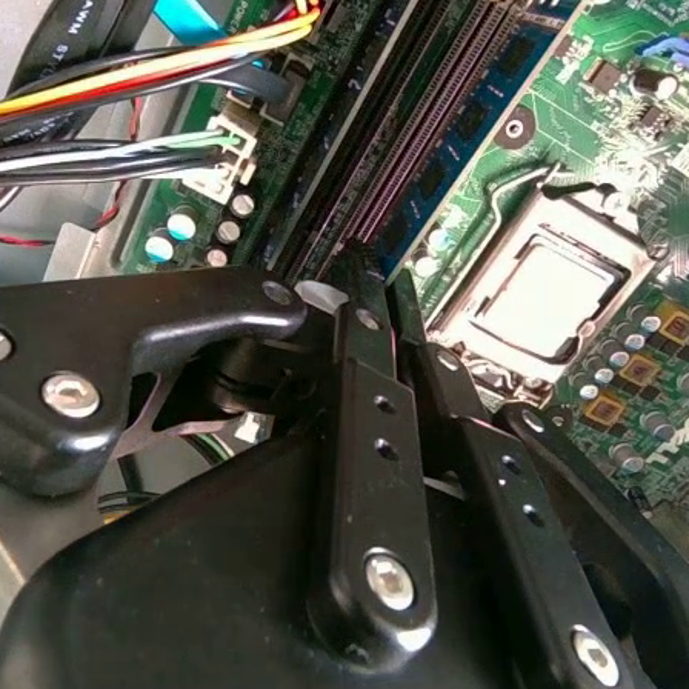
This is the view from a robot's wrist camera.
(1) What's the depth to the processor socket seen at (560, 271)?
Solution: It's about 18.2 cm away.
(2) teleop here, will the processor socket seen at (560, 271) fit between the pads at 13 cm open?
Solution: Yes
